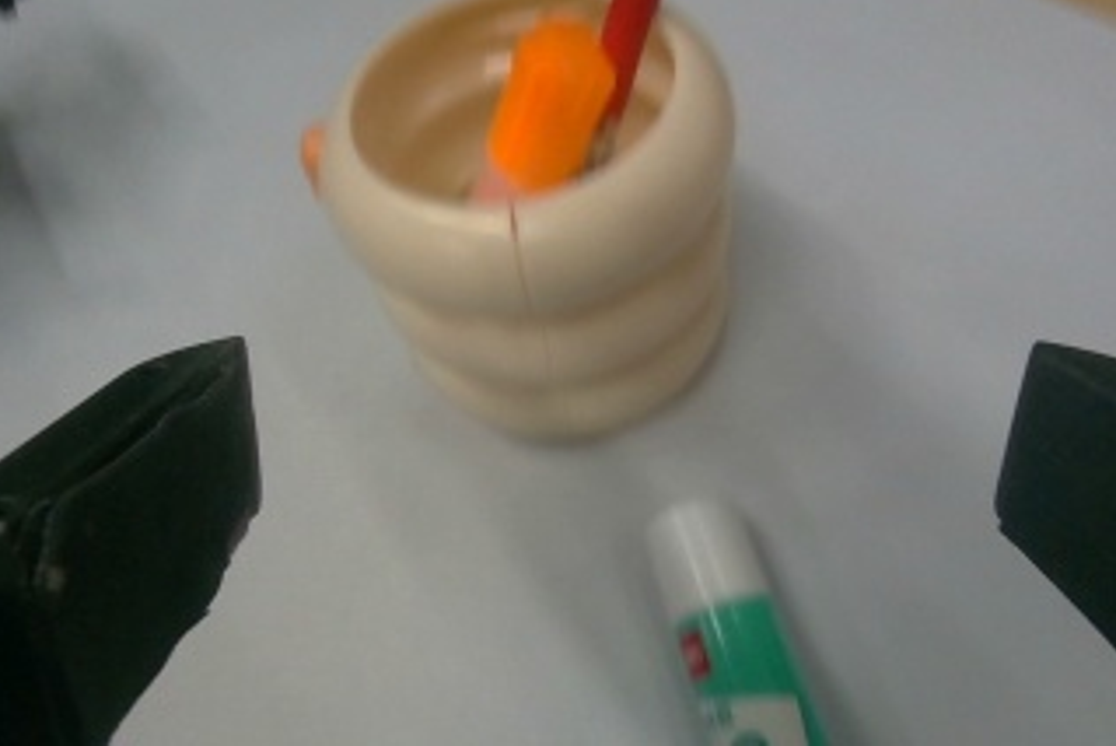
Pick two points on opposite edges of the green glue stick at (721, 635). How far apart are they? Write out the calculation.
Physical size ≈ 2.5 cm
Opposite edges: (679, 651), (778, 615)
Size in the image = √((778 − 679)² + (651 − 615)²) = 105 px
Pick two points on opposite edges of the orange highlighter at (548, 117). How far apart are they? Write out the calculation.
Physical size ≈ 2.5 cm
Opposite edges: (498, 102), (591, 131)
Size in the image = √((591 − 498)² + (131 − 102)²) = 97 px
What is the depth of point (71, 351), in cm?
28.9
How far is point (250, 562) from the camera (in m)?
0.23
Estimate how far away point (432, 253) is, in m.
0.16
